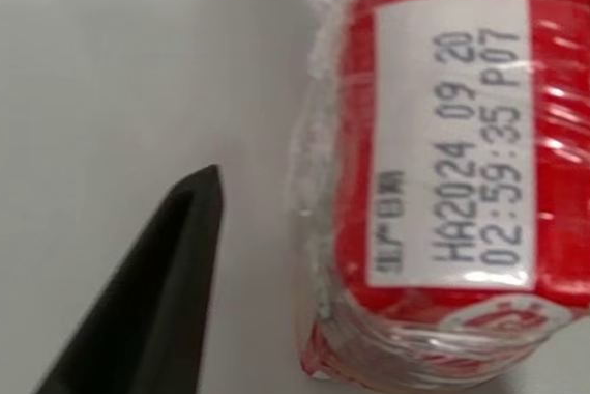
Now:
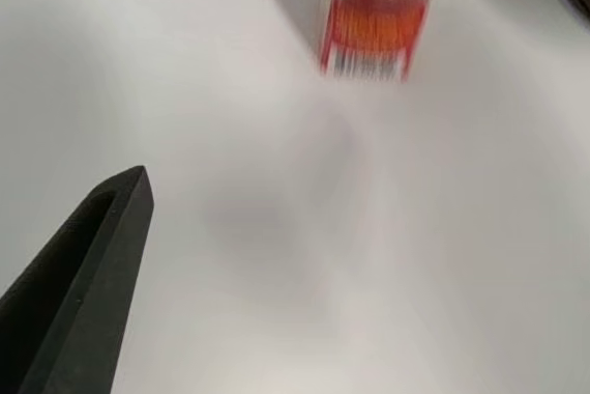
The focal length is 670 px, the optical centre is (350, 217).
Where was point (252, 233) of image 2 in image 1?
out of view
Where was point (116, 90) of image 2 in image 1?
out of view
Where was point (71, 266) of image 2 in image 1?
on the gripper
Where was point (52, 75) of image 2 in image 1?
out of view
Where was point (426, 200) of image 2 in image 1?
out of view
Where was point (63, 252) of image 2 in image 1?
on the gripper
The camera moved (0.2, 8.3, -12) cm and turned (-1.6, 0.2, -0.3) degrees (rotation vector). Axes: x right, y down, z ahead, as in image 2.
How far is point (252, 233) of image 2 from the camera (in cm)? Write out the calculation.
Match in image 1: out of view, so can't triangulate
Depth ≈ 24.2 cm
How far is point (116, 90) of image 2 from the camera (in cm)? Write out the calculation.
Match in image 1: out of view, so can't triangulate
Depth ≈ 25.2 cm
